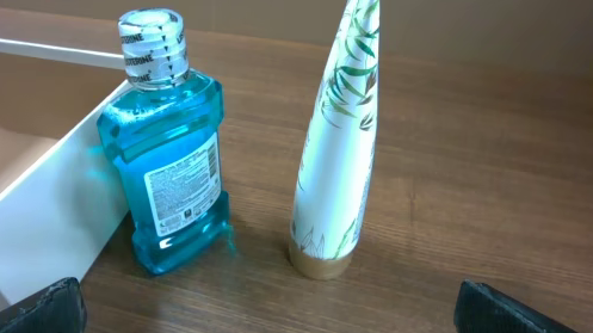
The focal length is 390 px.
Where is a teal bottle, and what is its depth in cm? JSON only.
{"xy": [160, 121], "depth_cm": 21.1}
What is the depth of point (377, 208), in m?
0.340
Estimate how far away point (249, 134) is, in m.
0.414
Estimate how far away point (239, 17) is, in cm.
60.2
